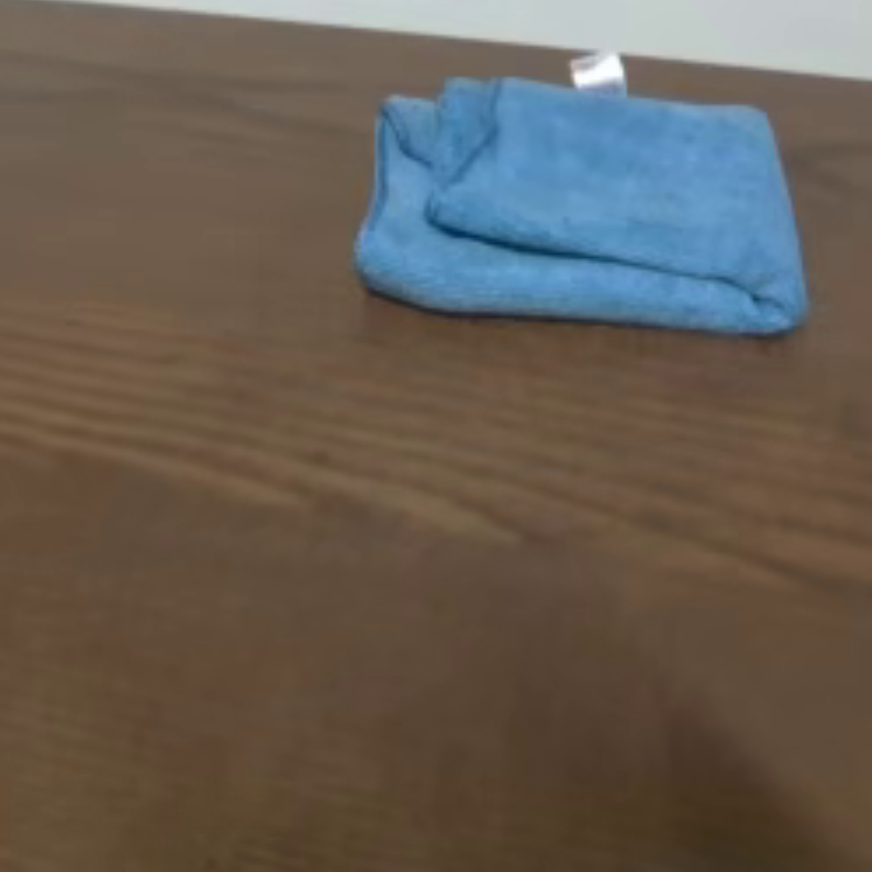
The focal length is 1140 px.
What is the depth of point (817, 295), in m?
0.422
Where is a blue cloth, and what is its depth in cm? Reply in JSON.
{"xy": [569, 204], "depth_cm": 41.8}
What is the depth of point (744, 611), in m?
0.300
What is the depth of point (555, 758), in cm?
26.4
